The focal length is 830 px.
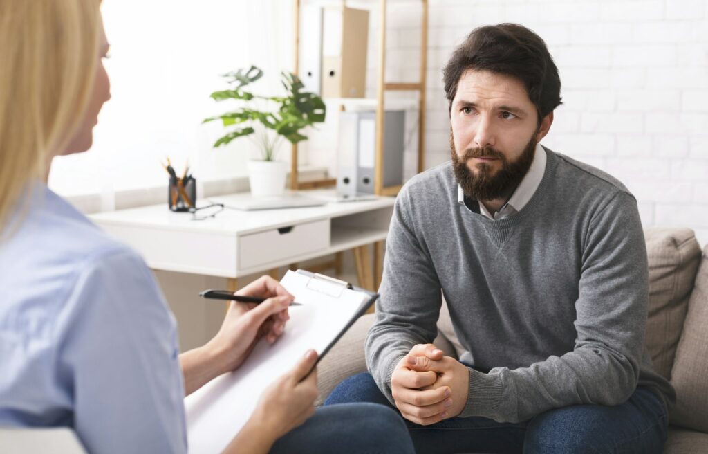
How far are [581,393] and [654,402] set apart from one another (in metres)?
0.20

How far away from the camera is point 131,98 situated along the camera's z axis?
2750 millimetres

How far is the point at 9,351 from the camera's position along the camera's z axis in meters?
0.70

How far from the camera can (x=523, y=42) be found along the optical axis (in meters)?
1.60

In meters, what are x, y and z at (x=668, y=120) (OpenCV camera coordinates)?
(1.18, -0.40, 3.09)

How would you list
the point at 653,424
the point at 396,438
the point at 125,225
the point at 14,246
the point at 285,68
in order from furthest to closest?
the point at 285,68 → the point at 125,225 → the point at 653,424 → the point at 396,438 → the point at 14,246

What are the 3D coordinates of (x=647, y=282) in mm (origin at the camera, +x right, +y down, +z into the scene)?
(535, 100, 1508)

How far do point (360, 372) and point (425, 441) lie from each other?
30cm

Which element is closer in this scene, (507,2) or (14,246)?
(14,246)

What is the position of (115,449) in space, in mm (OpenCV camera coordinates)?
(-213, 198, 738)

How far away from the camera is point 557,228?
5.12ft

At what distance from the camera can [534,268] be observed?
5.18ft

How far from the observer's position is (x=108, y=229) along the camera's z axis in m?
2.50

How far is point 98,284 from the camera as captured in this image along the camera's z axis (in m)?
0.69

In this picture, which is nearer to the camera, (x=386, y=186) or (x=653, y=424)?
(x=653, y=424)

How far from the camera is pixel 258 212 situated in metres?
2.75

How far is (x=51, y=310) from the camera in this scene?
689 millimetres

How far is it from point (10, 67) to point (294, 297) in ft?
2.05

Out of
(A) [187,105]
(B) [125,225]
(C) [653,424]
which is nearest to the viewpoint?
(C) [653,424]

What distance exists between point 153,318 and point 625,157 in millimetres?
2746

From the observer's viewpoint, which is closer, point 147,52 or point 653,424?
point 653,424

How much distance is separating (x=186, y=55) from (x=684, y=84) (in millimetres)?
1823

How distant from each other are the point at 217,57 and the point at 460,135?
1.71m
